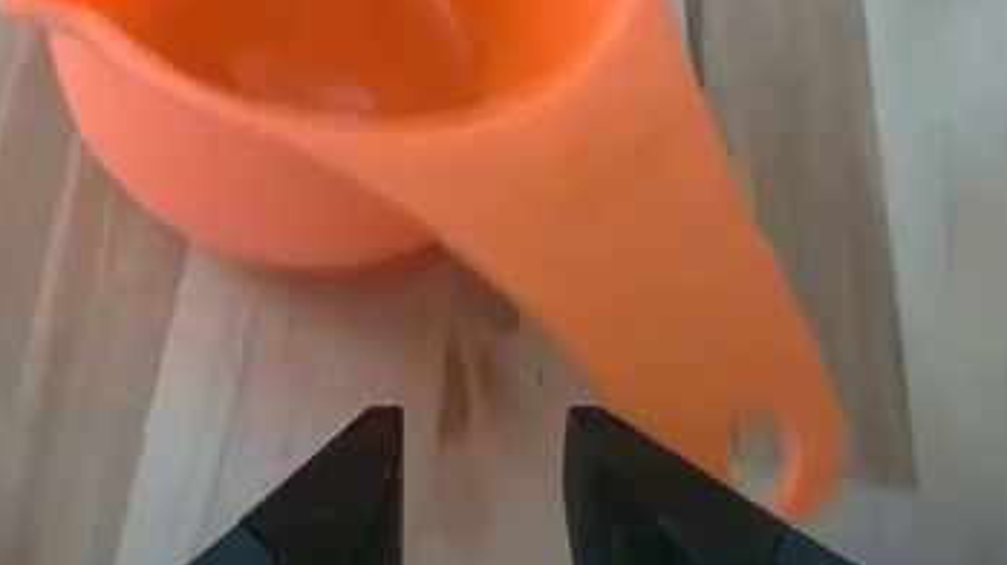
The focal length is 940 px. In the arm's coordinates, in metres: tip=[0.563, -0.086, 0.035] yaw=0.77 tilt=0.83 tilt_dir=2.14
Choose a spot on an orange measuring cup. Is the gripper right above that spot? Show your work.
Orange measuring cup: pixel (350, 38)
Where the gripper would land: (422, 527)
Offset right in the picture ≈ -0.015 m
Offset up in the picture ≈ 0.087 m
Picture right, in the arm's axes = (cos(yaw), sin(yaw)) = (cos(0.77), sin(0.77)) = (0.718, 0.696)
Picture up, in the arm's axes = (-sin(yaw), cos(yaw)) = (-0.696, 0.718)
Move = offset right × picture right + offset up × picture up = -0.015 × (0.718, 0.696) + 0.087 × (-0.696, 0.718) = (-0.071, 0.052) m
Goal = tip + move = (0.563, -0.086) + (-0.071, 0.052) = (0.492, -0.034) m
Distance to move = √((-0.071)² + 0.052²) = 0.088 m
Lined up (within 0.02 m)? 0.088 ≥ 0.02, so no
